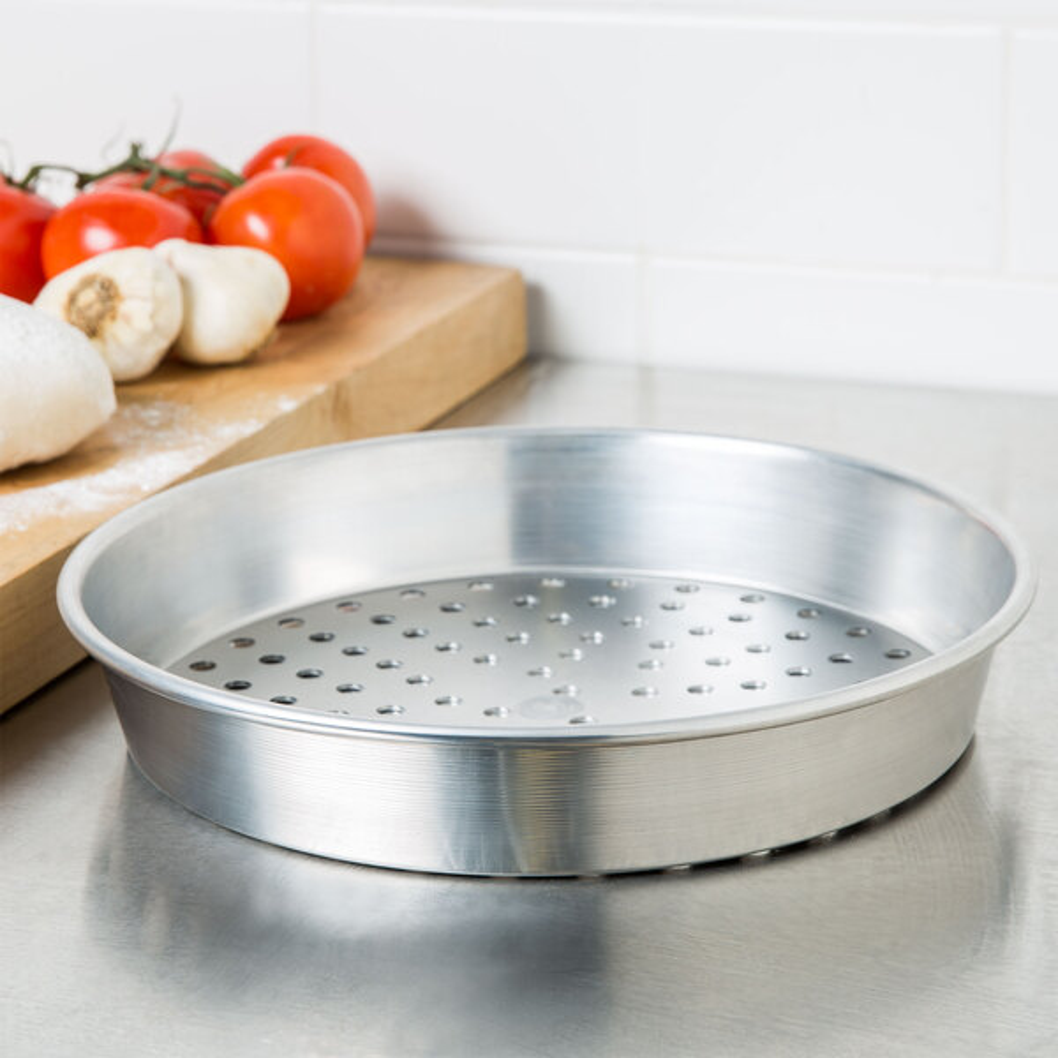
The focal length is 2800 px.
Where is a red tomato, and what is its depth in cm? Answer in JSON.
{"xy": [111, 226], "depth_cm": 106.8}
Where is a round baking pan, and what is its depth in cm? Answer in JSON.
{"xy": [545, 648], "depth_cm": 87.4}
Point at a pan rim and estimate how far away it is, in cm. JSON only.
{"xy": [536, 736], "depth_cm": 69.8}
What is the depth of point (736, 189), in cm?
116.3
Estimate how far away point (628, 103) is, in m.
1.170
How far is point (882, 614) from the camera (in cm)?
90.1
